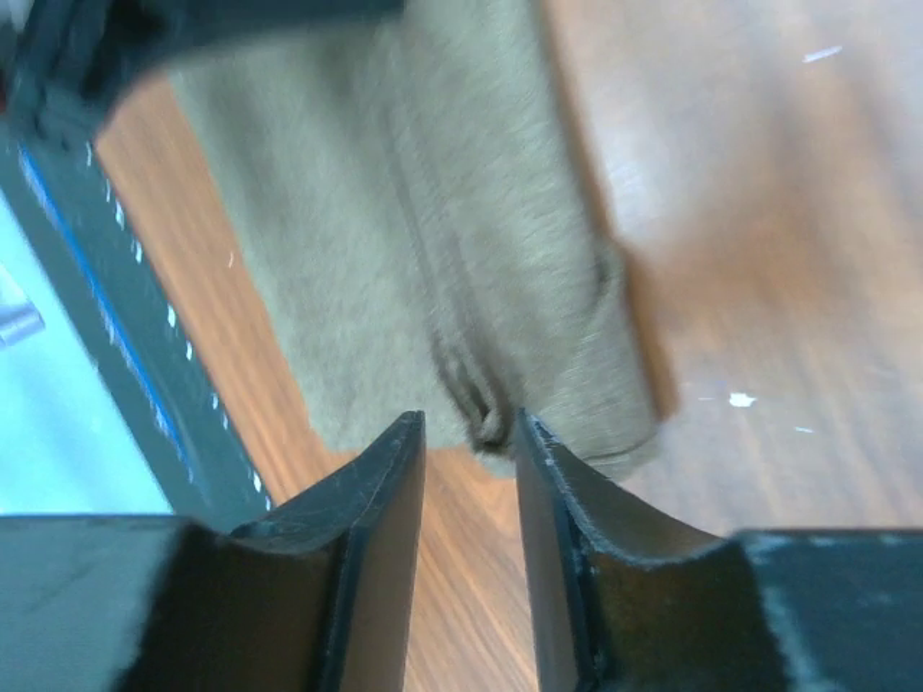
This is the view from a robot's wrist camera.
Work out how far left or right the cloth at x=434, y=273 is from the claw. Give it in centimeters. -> Left by 1.5 centimeters.
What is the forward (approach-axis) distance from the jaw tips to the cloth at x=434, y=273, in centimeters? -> 9.4 centimeters.
